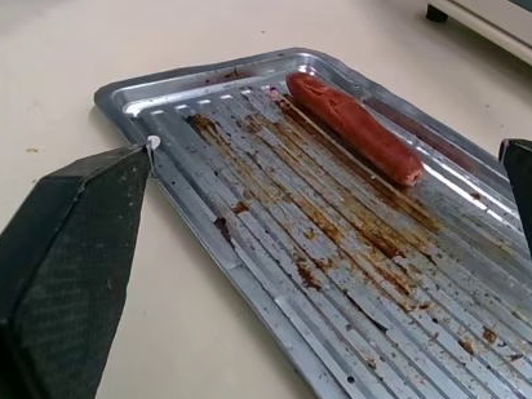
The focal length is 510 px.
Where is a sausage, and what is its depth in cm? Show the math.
Pixel: (351, 127)
Opposite edges: (342, 140), (367, 109)
Span in pixels = sqrt((367 - 342)^2 + (140 - 109)^2) = 40 px
Actual span: about 2.1 cm
Depth = focal length * actual span / span in pixels = 510 * 2.1 / 40 = 26.8 cm
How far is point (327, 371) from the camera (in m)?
0.155
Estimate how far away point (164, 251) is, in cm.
19.0
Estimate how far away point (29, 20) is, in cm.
32.5
